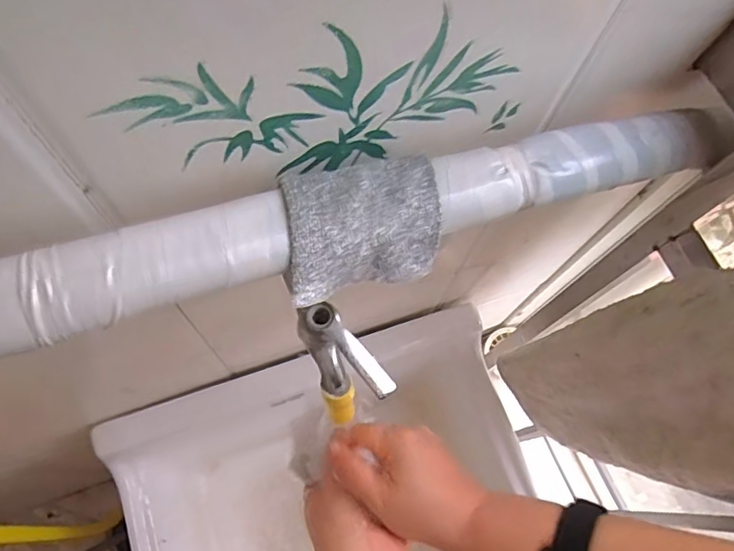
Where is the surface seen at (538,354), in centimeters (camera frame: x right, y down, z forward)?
(21.0, 9.7, 67.8)

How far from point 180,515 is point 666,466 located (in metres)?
0.66

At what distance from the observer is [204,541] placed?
88.6cm

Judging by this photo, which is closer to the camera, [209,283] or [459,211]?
[209,283]

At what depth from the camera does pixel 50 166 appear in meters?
0.26

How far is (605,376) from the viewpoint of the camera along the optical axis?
1.935ft

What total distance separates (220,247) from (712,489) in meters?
0.49

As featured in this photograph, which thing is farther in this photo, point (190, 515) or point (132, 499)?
point (190, 515)

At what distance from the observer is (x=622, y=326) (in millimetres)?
528

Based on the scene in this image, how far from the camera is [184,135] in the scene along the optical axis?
0.885ft

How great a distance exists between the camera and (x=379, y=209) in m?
0.30

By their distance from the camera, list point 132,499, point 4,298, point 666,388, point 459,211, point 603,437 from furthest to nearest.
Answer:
1. point 132,499
2. point 603,437
3. point 666,388
4. point 459,211
5. point 4,298

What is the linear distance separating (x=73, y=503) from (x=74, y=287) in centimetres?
112.3

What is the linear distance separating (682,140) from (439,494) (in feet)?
0.97

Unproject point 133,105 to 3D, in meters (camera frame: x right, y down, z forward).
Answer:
(-0.102, -0.074, 0.239)

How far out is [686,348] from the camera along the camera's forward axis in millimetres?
476

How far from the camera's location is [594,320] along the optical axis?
1.834 ft

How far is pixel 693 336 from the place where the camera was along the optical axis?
46.4cm

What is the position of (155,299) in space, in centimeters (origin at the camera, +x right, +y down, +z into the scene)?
(-9.9, 1.1, 25.6)

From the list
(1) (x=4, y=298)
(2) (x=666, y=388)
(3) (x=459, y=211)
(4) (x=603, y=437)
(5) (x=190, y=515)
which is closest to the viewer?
(1) (x=4, y=298)

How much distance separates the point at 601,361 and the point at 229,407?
2.047ft

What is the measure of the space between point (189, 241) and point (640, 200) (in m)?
0.54

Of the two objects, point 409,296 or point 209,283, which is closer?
point 209,283
